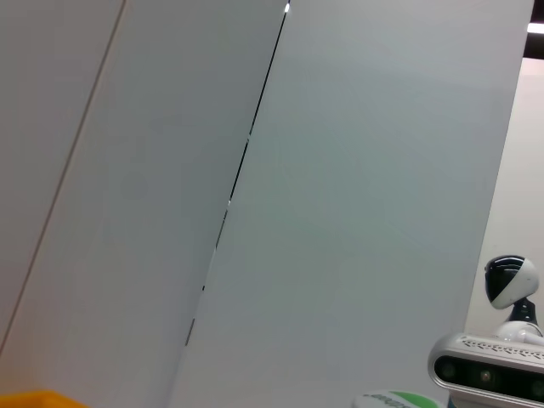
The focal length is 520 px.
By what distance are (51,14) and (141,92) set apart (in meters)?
0.149

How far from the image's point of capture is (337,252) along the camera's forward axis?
31.67 inches

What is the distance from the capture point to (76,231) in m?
0.519

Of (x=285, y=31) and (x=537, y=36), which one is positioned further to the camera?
(x=537, y=36)

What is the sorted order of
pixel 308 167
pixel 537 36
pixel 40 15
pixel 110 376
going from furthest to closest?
pixel 537 36, pixel 308 167, pixel 110 376, pixel 40 15

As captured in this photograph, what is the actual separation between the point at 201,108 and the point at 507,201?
2881 mm

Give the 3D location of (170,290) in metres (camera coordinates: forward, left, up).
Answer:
(0.743, 0.137, -0.121)

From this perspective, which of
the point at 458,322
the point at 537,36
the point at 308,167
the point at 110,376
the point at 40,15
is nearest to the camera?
the point at 40,15

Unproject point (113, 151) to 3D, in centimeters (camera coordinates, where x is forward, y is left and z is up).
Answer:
(54.4, 15.9, 5.7)

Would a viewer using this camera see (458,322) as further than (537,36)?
No

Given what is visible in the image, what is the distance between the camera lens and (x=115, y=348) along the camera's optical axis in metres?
0.641

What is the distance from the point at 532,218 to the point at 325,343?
2.729 meters

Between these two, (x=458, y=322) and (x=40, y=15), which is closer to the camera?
(x=40, y=15)

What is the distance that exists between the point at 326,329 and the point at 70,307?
0.391 m

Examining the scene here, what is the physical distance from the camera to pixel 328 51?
0.880 metres

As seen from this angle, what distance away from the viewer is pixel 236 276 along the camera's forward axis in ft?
2.740

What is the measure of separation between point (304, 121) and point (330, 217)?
0.169 metres

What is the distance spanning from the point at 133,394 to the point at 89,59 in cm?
45.9

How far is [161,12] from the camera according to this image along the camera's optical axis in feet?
1.862

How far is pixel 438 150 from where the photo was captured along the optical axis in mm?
800

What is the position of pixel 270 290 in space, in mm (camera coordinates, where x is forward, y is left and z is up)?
(818, -8, -133)

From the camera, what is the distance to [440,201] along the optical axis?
78.3 centimetres

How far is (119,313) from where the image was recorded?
631 millimetres
